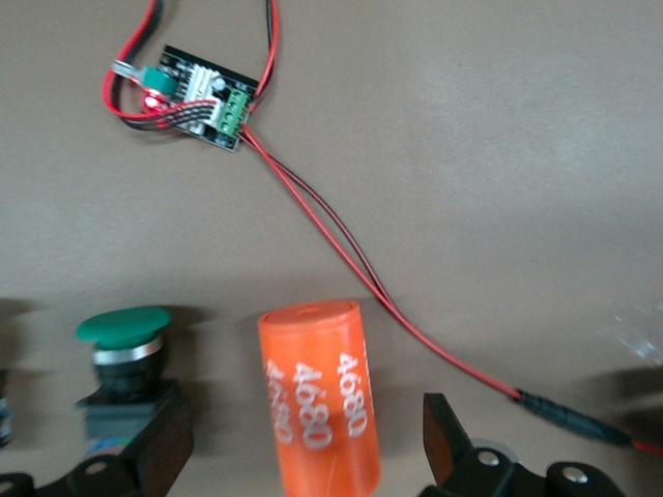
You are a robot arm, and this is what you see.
When you look at this picture and think about how far things are from the camera, which would you say is nearer, the orange cylinder near (322, 399) or the spot at pixel (369, 208)?
[a] the spot at pixel (369, 208)
[b] the orange cylinder near (322, 399)
Answer: b
How far does the camera sit from the spot at pixel (80, 127)?
[a] 199 millimetres
[b] 432 millimetres
Answer: a
distance from camera to the spot at pixel (645, 175)?
[a] 945 millimetres
[b] 434 millimetres
[c] 2058 millimetres
[d] 199 millimetres
Answer: d
The spot at pixel (558, 369) is how far from the camera?
[a] 77 millimetres
[b] 204 millimetres
[c] 125 millimetres
[d] 47 millimetres
Answer: b
What depth would a depth sensor at the camera report for the spot at pixel (556, 291)?
[a] 95 millimetres
[b] 202 millimetres
Answer: b
